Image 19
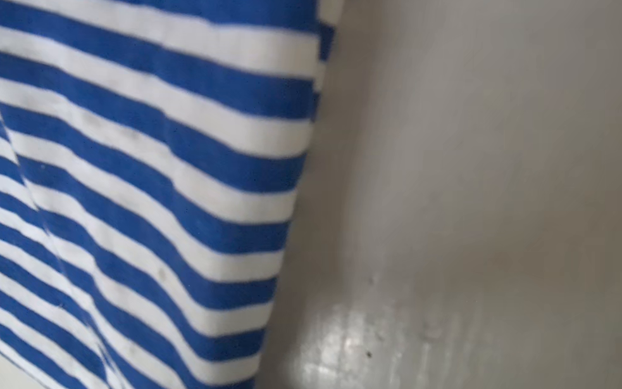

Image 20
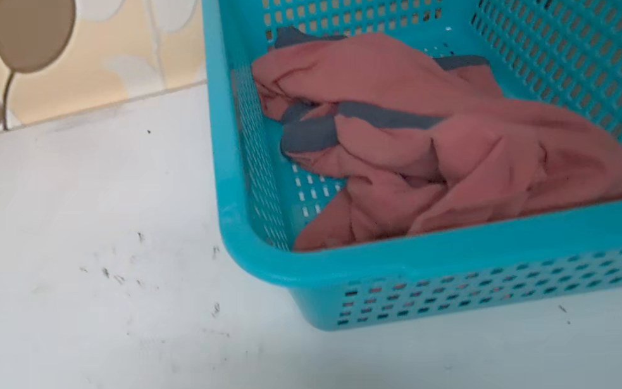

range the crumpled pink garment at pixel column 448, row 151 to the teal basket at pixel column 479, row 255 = 9.9 centimeters
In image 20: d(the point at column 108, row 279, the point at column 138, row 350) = 6.3 centimeters
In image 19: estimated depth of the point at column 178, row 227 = 7.3 centimeters
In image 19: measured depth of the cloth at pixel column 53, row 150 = 8.1 centimeters
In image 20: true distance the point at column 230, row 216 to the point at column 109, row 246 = 17.1 centimeters
